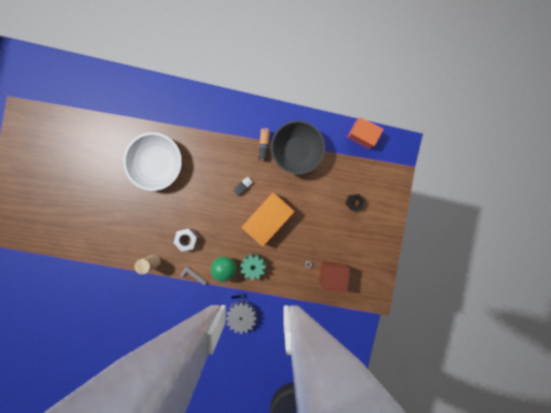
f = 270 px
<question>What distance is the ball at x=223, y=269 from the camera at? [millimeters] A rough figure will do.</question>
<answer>414 mm</answer>
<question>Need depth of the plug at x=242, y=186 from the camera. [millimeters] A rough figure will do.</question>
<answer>444 mm</answer>
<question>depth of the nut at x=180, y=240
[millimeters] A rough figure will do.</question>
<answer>444 mm</answer>
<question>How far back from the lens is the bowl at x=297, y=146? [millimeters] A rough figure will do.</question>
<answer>448 mm</answer>
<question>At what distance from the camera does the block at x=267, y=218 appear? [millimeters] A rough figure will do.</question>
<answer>425 mm</answer>
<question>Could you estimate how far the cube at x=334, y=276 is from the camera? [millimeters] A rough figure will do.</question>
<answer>415 mm</answer>
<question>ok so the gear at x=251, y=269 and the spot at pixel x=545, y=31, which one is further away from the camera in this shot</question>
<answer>The spot at pixel x=545, y=31</answer>
